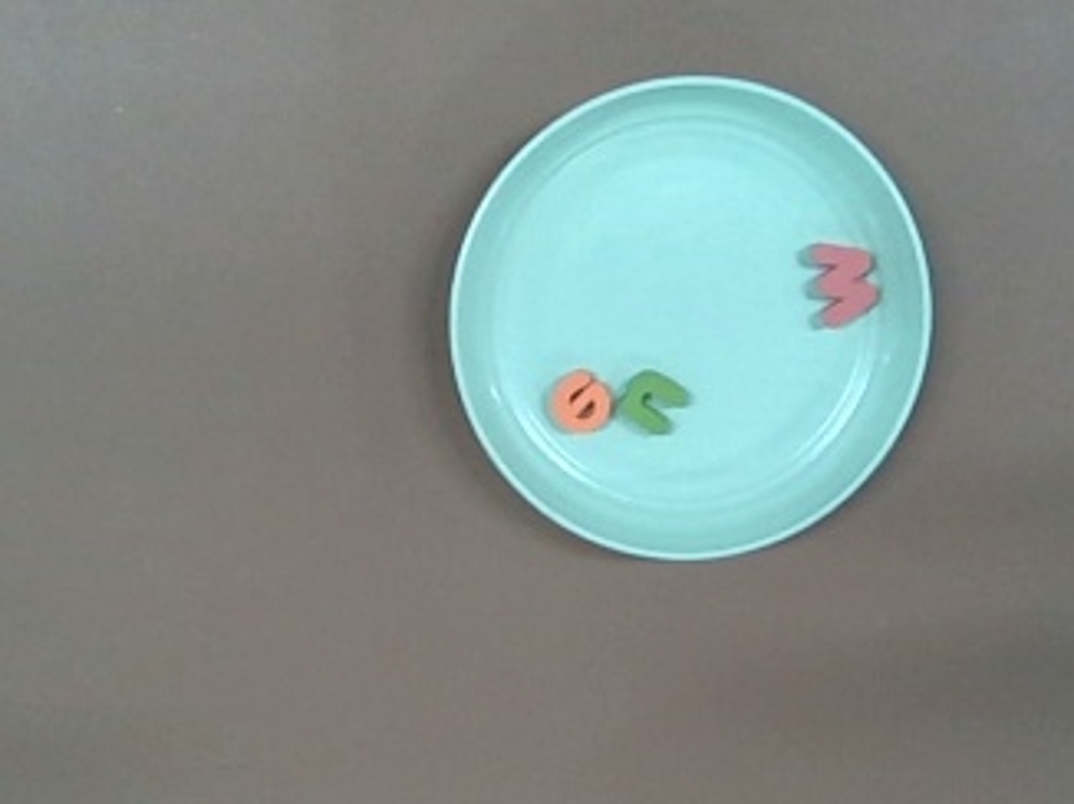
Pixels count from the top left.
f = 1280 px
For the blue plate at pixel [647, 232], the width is 0.198 metres.
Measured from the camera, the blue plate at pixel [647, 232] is 0.539 metres away.
